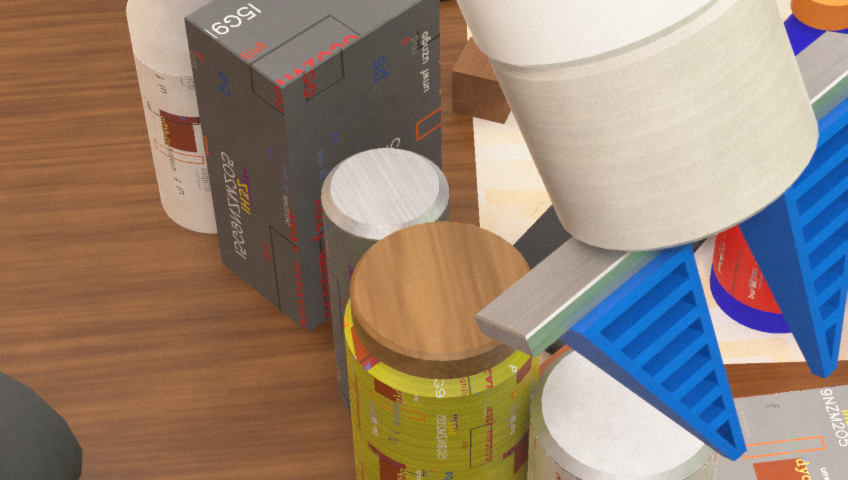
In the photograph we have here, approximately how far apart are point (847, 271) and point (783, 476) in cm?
34.4

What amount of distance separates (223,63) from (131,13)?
0.079 meters

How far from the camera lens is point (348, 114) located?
0.757 metres

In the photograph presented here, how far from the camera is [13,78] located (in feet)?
3.150

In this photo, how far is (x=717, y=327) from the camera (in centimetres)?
82.7

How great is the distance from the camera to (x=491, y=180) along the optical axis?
2.947 ft

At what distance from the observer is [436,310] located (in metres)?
0.645

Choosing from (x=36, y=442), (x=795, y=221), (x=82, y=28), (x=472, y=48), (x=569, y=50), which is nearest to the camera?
(x=569, y=50)

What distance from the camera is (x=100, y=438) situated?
2.590ft

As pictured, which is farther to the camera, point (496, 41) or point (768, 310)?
point (768, 310)

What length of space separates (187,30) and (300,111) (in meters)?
0.065

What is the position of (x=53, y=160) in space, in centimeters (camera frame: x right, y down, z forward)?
(-19.7, -4.2, 91.5)

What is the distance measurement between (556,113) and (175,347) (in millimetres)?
495

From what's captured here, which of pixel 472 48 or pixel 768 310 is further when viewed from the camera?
pixel 472 48

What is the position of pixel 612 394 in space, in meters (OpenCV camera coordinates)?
(0.073, 0.060, 0.663)

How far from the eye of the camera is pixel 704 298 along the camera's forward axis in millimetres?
391

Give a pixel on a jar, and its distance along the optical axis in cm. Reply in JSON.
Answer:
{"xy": [436, 359], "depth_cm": 63.2}

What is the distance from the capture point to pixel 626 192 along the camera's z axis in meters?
0.364
